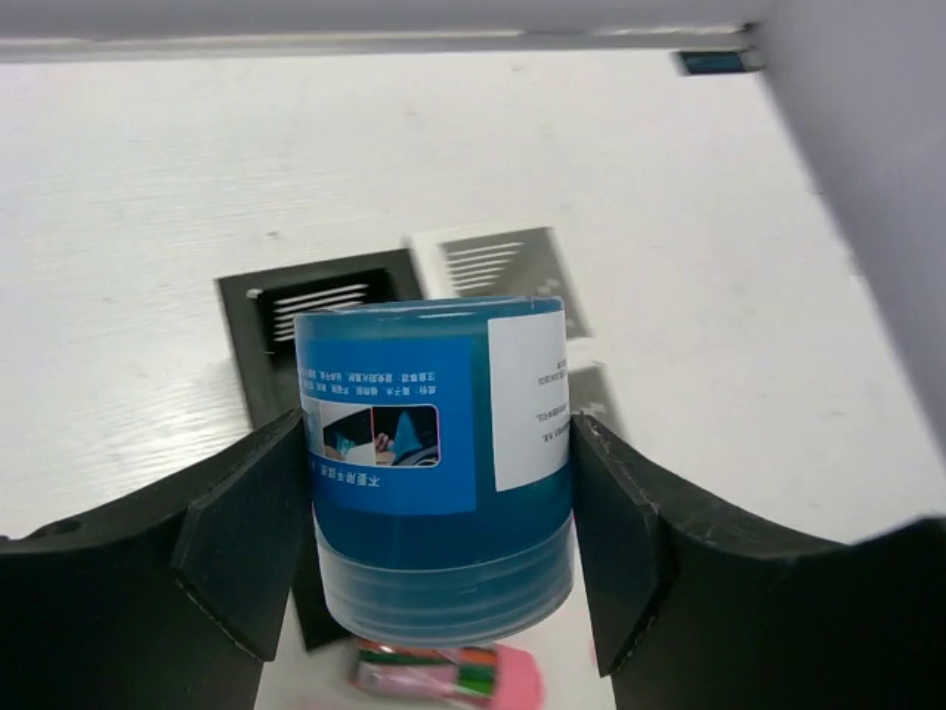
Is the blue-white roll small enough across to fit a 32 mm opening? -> no
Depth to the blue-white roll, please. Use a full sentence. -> Relative to the camera, the blue-white roll sits at a depth of 113 mm.
